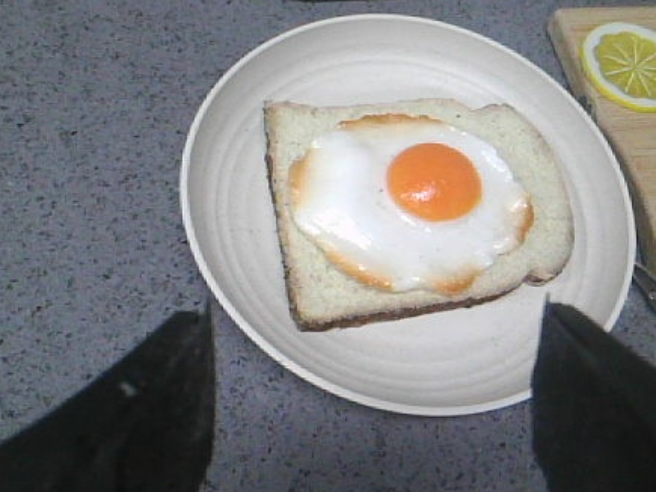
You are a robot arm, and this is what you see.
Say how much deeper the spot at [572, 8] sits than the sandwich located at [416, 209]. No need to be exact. The gap is 0.11 metres.
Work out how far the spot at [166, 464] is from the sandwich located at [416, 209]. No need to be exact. I get 0.23 metres.
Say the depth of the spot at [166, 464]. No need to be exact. Looks like 0.09 metres.
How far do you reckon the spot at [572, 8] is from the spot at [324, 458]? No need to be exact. Best guess: 0.30 metres.
